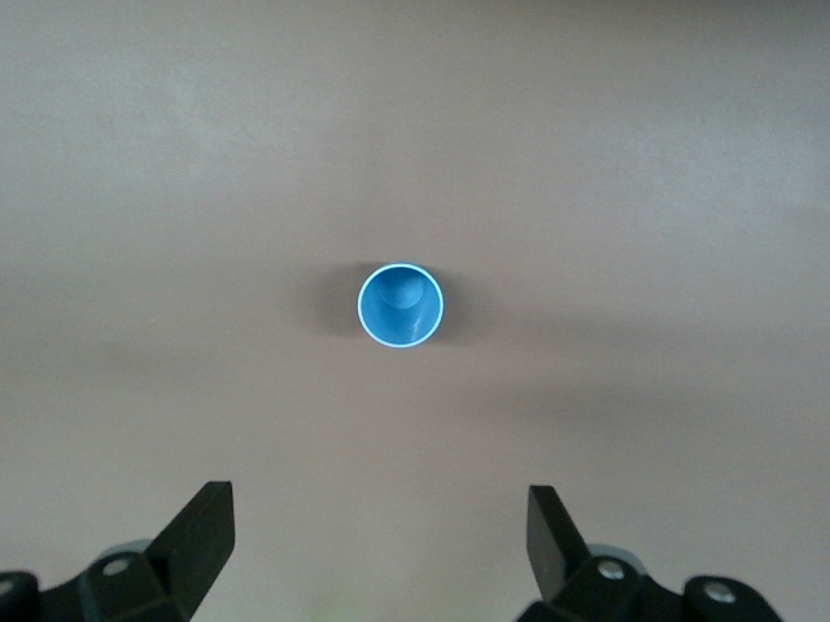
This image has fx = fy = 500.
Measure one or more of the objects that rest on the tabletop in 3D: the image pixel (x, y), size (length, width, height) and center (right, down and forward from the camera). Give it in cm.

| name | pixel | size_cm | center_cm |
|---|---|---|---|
| blue cup | [401, 305] | [8.3, 7.2, 7.7] | [-1.3, -0.8, 52.6] |

